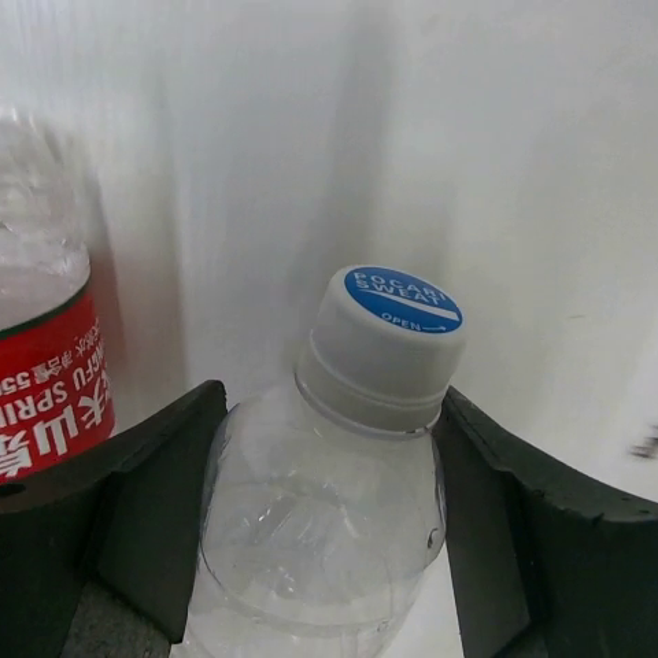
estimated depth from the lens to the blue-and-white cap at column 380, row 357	10.1 cm
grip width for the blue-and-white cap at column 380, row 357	2.9 cm
